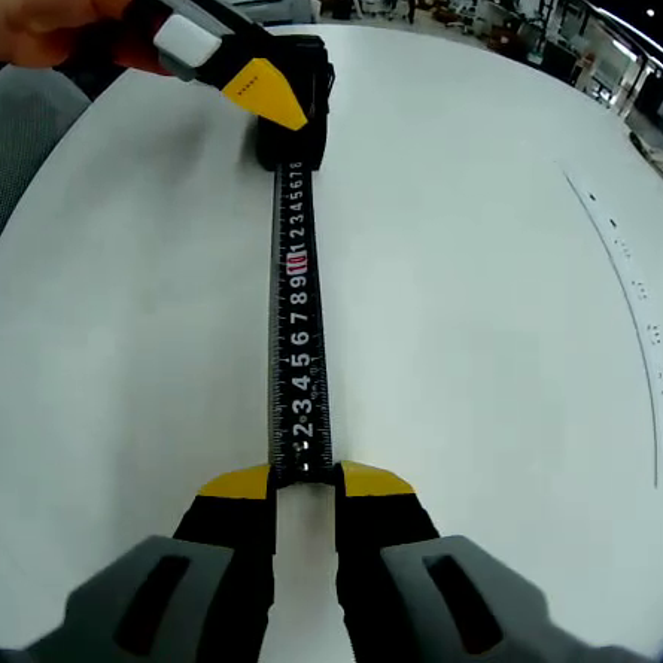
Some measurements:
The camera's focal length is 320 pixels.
Operator: How wide is the black numbered blade at pixel x=300, y=435, so I know how far to open the claw?
A) 4 cm B) 6 cm C) 1 cm D) 2 cm
Robot: D
Operator: what is distance of the black numbered blade at pixel x=300, y=435 to the camera
A) 19 cm B) 12 cm
Robot: B
